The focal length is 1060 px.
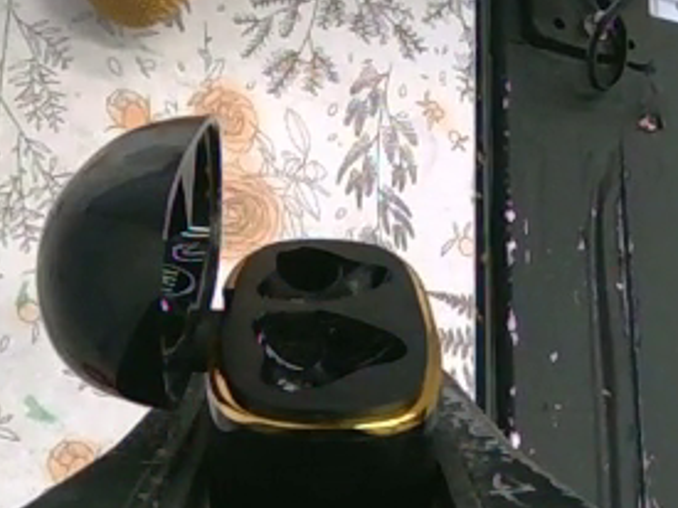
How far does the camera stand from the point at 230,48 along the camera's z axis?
1.465 feet

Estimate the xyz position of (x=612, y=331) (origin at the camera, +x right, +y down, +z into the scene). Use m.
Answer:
(0.120, 0.034, 0.466)

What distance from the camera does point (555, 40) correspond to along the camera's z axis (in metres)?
0.50

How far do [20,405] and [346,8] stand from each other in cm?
22.7

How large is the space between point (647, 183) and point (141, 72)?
24.1 cm

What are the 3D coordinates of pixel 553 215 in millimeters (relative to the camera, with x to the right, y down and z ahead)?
(96, -17, 477)

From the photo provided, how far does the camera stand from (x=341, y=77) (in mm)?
462

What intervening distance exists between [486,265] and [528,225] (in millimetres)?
25

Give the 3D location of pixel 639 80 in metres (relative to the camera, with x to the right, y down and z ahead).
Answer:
(0.149, -0.086, 0.524)

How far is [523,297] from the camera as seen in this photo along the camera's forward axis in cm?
45.6

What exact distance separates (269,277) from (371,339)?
15 mm

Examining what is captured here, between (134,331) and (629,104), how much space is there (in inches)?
17.67

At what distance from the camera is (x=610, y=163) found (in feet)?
1.64

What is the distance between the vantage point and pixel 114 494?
0.10 meters

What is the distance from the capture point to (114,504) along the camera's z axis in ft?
0.30

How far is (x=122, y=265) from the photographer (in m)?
0.10

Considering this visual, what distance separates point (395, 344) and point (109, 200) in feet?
0.12

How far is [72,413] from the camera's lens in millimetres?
370
